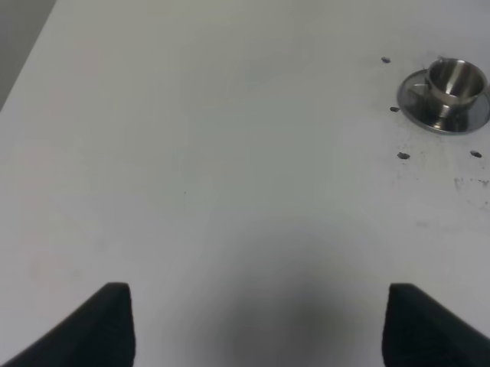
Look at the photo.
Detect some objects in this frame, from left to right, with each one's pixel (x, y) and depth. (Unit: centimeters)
- metal saucer: [411, 97], 49.3 cm
- stainless steel cup: [453, 85], 48.2 cm

